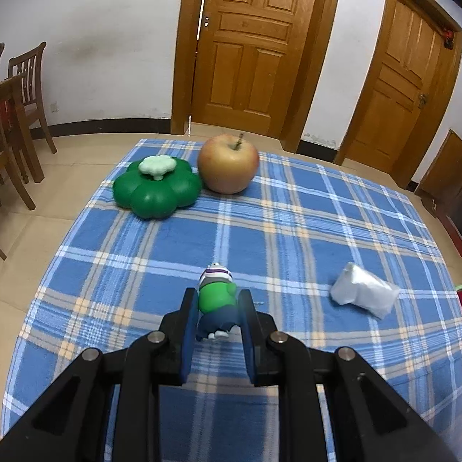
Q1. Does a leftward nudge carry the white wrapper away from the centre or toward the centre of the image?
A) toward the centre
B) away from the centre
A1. A

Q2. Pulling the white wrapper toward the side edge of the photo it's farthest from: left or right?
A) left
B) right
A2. A

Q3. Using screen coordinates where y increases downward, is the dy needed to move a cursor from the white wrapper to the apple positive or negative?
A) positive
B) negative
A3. B

